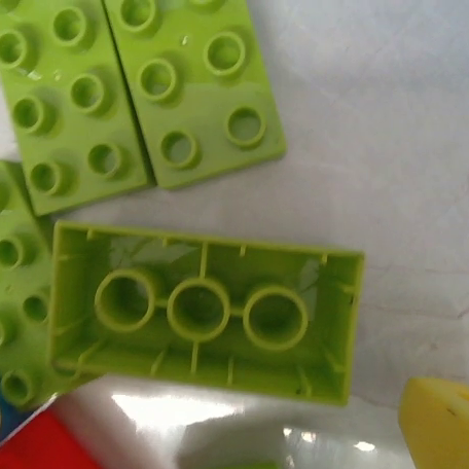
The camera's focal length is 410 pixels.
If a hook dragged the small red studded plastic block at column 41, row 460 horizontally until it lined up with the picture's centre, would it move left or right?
right
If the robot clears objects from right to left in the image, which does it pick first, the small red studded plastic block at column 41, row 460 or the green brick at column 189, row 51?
the green brick
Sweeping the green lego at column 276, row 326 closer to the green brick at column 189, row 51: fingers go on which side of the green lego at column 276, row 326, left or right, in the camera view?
right
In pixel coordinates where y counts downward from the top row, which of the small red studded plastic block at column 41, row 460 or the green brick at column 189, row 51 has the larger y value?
the small red studded plastic block
